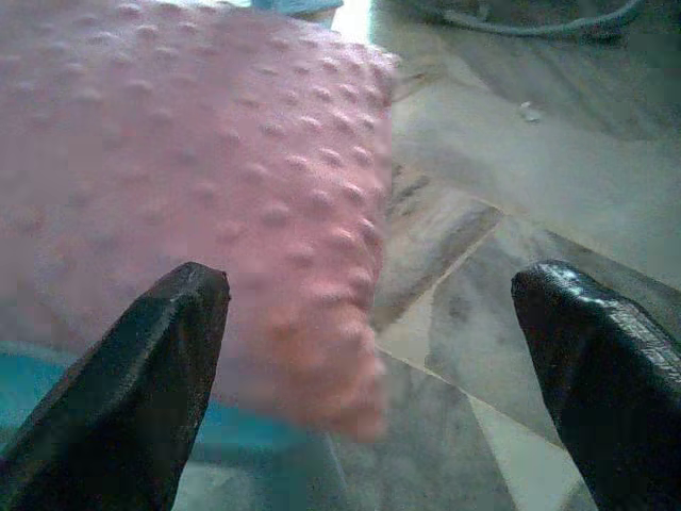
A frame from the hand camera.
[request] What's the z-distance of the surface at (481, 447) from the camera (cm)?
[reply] 46.0 cm
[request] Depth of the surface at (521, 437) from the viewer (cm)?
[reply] 47.0 cm
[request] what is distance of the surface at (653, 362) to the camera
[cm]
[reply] 6.0 cm
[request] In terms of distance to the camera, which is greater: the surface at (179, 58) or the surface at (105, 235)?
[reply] The surface at (179, 58)
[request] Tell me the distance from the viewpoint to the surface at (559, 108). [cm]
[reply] 83.5 cm
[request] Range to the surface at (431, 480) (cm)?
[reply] 43.6 cm
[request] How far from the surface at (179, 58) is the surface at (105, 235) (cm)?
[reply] 9.4 cm
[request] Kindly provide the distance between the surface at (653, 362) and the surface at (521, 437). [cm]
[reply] 47.6 cm
